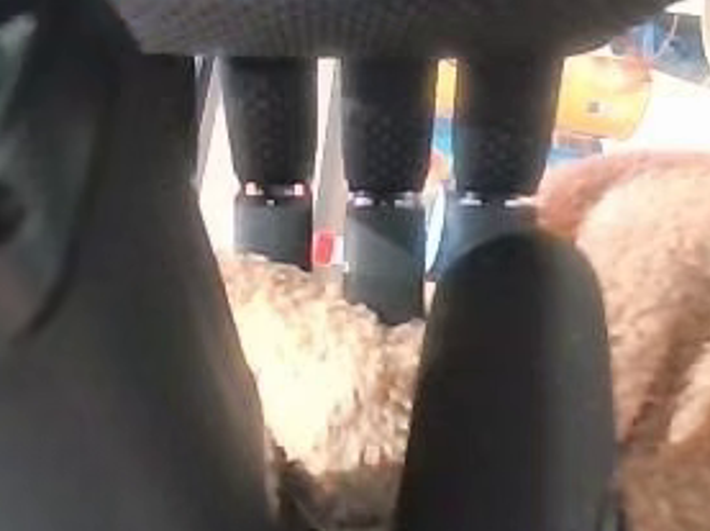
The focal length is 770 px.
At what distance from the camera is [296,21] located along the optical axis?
0.074 m

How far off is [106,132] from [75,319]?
0.013 m

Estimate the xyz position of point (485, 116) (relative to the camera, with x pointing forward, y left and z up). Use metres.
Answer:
(0.116, -0.019, 0.022)

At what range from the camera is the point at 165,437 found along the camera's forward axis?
0.062 m

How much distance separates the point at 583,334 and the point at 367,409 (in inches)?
0.96

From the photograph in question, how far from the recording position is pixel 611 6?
0.069 metres

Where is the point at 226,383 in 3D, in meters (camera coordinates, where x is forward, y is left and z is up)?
(0.067, 0.011, -0.010)

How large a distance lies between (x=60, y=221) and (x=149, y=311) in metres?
0.011

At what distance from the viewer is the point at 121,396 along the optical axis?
2.26 inches

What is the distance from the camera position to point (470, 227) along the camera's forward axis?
0.399ft

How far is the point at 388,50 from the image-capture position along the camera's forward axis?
83 millimetres

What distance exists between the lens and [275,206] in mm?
136

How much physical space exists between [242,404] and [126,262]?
0.069 feet

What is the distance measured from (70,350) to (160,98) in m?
0.020

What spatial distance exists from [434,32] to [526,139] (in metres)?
0.040

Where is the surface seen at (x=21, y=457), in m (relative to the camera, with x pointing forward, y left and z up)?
(0.056, 0.024, -0.014)

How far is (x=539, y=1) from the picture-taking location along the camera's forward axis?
6.9cm

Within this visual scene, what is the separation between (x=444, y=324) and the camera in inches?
3.30
